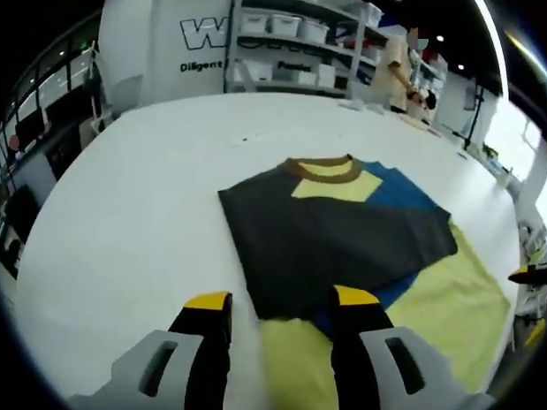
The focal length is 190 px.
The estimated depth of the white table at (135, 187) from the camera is 0.216 m.
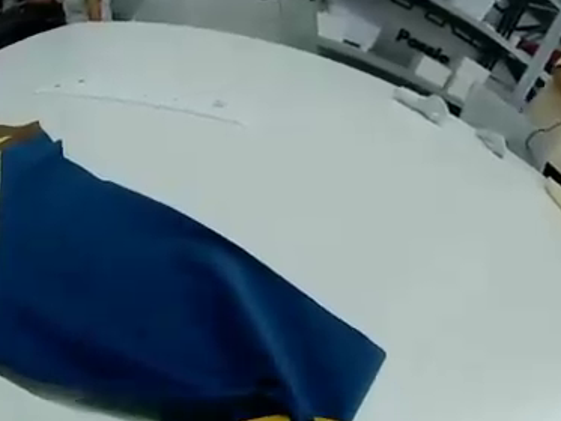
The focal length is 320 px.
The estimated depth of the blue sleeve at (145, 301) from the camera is 0.137 m.
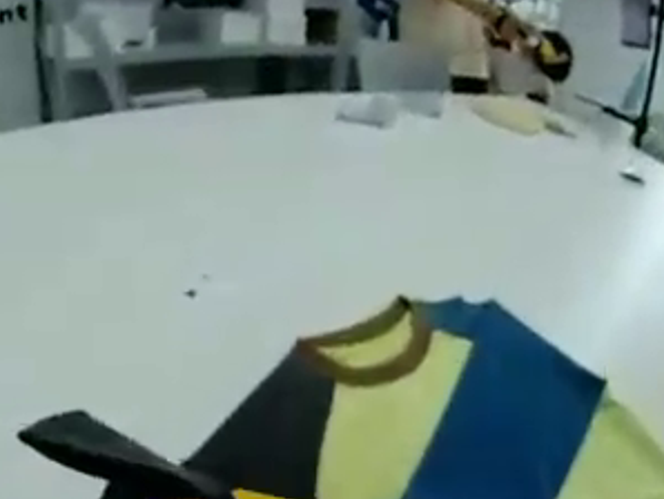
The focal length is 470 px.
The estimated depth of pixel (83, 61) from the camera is 1.607 m.
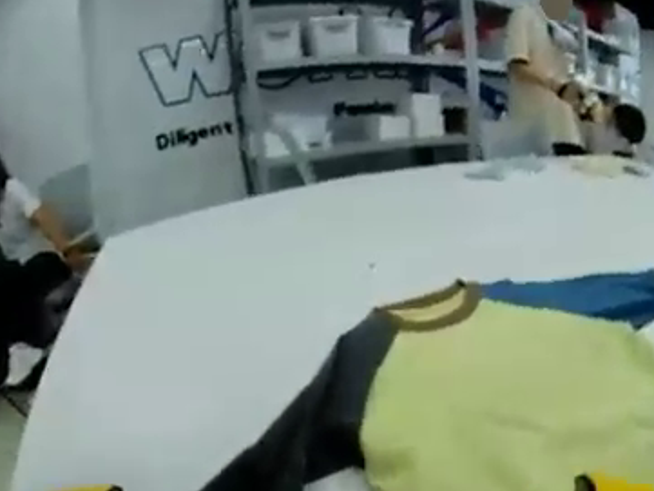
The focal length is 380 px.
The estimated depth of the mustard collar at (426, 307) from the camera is 0.420 m.
